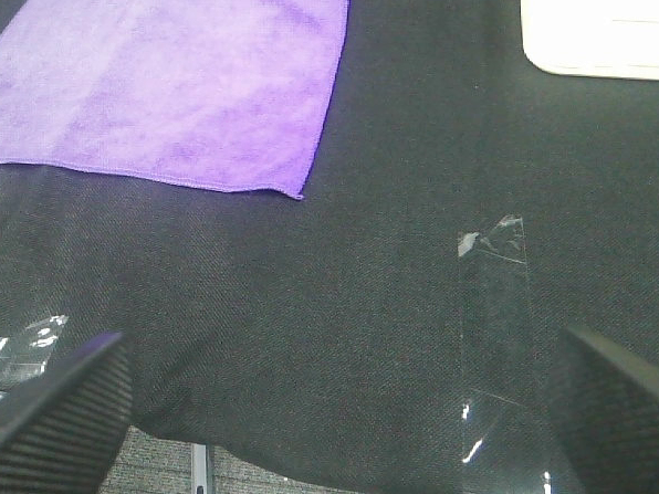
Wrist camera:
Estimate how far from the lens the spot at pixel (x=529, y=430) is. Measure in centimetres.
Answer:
about 31.0 cm
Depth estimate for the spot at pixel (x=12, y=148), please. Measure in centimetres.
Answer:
about 44.3 cm
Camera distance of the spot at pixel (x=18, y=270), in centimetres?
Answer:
about 38.3 cm
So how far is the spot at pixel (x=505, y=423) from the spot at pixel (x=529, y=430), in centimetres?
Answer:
about 1.3 cm
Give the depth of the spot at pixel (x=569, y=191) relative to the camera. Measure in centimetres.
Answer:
about 39.2 cm
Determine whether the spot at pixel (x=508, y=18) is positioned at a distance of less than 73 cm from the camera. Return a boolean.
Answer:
true
